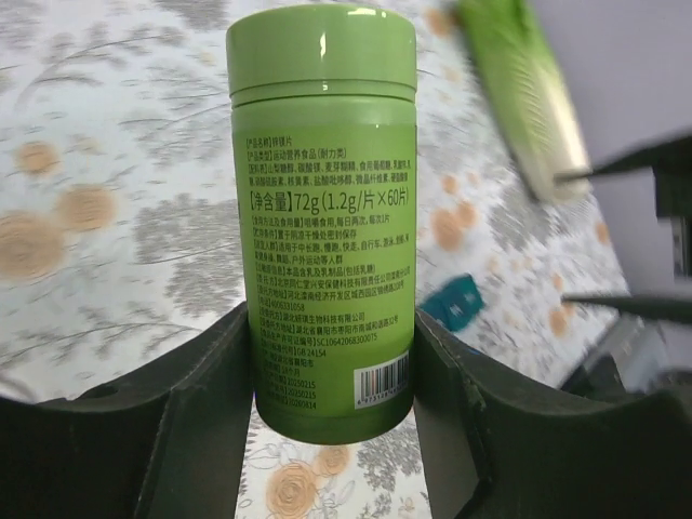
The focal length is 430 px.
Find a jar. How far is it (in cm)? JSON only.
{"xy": [322, 216], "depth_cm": 9.7}
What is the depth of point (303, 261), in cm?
10.0
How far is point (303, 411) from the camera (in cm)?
11.0
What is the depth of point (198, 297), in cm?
29.1
